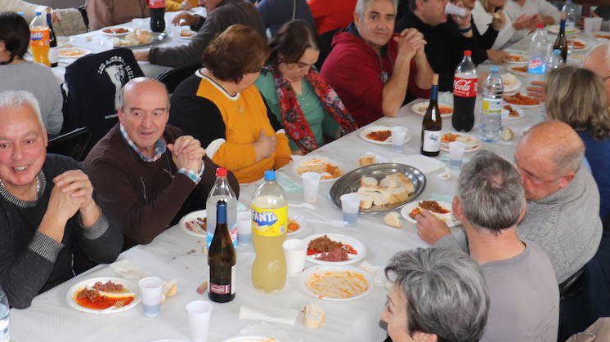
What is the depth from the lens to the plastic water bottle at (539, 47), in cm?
579.7
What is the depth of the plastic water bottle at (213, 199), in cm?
294.7
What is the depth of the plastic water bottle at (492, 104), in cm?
440.2
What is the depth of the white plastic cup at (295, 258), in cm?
290.8
